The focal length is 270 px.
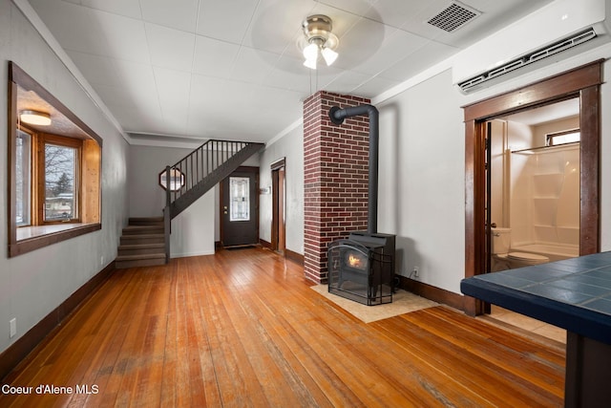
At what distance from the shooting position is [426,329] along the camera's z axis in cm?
254

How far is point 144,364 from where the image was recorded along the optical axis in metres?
2.01

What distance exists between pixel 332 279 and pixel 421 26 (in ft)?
9.53

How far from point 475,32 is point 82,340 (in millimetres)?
4446

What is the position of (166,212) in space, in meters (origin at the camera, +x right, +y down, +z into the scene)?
(-2.81, 0.17, 5.52)

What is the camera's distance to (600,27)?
6.04 ft

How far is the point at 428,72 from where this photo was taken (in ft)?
10.5

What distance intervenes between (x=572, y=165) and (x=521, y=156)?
66cm

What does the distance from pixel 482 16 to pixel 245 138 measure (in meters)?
5.23

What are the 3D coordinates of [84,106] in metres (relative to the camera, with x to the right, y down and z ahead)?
(-2.81, -1.24, 3.47)

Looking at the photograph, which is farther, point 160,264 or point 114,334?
point 160,264

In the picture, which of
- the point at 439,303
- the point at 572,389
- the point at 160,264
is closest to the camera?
the point at 572,389

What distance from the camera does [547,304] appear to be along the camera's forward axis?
0.70 m

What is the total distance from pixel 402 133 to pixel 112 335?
3892 mm

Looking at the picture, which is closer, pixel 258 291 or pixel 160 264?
pixel 258 291

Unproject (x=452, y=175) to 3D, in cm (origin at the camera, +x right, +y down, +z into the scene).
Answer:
(162, -32, 303)

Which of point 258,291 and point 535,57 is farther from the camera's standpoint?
point 258,291

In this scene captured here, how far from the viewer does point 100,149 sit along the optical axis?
4098 millimetres

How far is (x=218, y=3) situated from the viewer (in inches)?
83.2

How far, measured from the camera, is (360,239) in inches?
134

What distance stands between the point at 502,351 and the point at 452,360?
49 cm

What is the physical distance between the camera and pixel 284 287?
386 cm

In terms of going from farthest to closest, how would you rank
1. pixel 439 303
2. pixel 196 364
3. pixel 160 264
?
pixel 160 264, pixel 439 303, pixel 196 364
